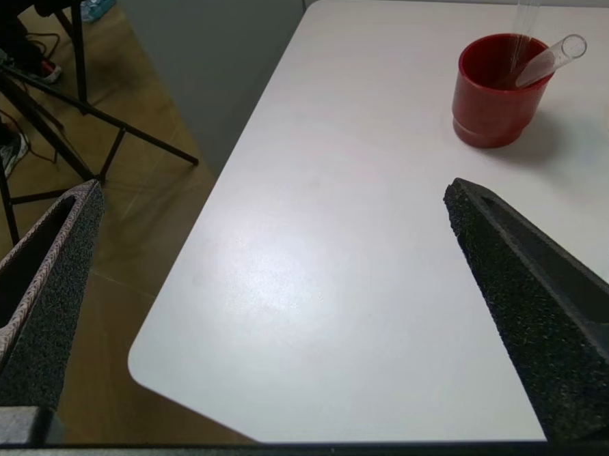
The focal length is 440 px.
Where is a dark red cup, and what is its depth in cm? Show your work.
Location: (494, 110)
Endpoints: (459, 74), (535, 110)
Apparent size = √((535 − 459)² + (110 − 74)²) = 84 px
Real size ≈ 7.9 cm
Distance from the camera = focal length × real size ÷ apparent size = 440 × 7.9 ÷ 84 = 41.4 cm
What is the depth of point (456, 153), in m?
0.481
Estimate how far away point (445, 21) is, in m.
0.591
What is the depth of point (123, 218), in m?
1.586
